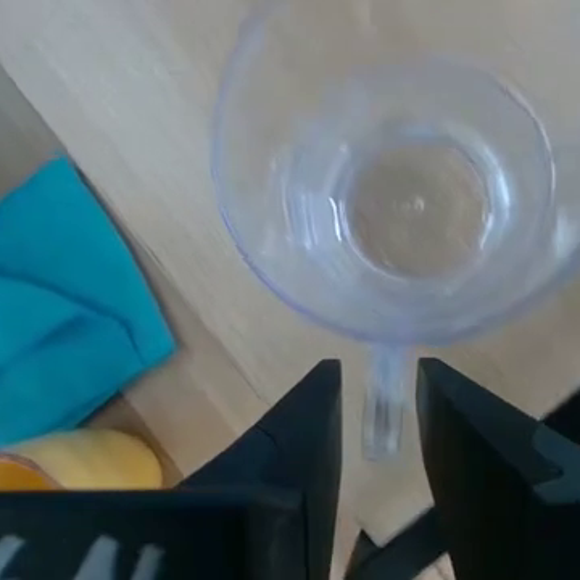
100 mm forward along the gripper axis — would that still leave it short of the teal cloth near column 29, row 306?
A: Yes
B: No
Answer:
A
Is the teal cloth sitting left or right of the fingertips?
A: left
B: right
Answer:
A
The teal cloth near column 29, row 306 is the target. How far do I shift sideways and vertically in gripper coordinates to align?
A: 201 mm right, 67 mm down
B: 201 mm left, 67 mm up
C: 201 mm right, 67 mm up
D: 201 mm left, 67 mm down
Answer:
D
